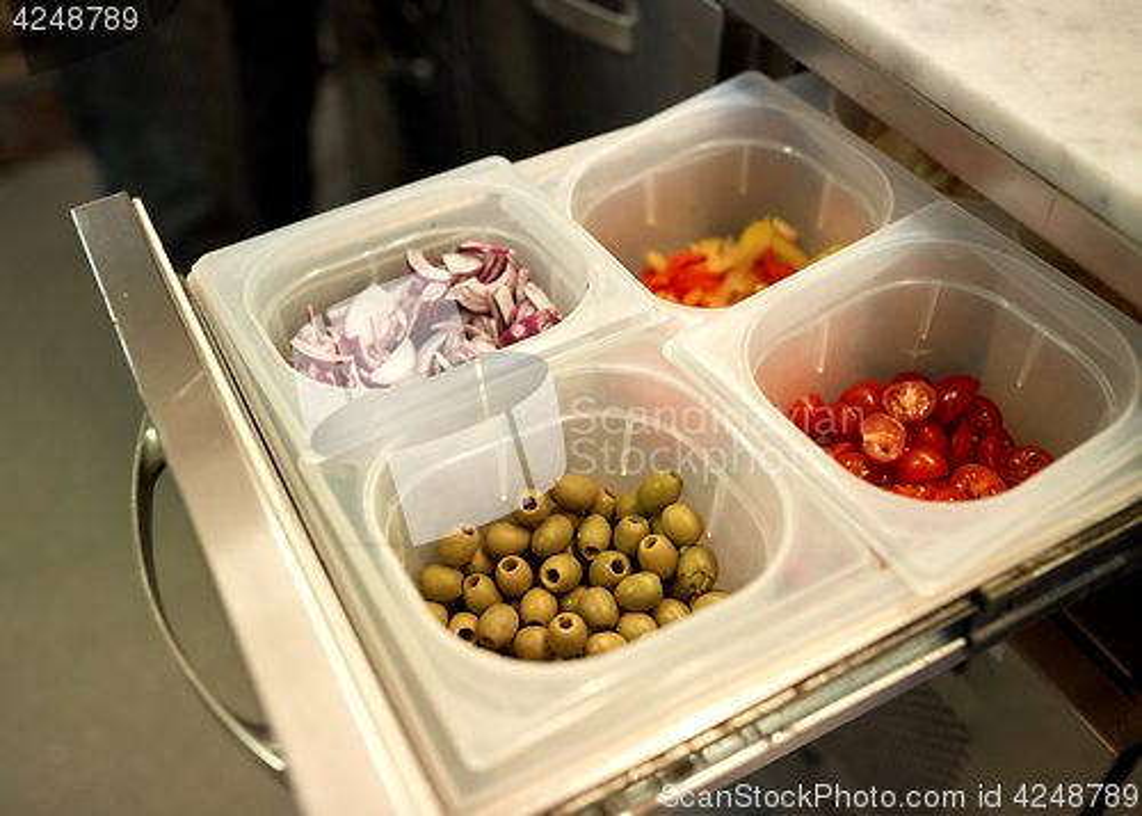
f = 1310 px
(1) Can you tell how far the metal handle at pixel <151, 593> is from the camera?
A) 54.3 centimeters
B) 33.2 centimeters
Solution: A
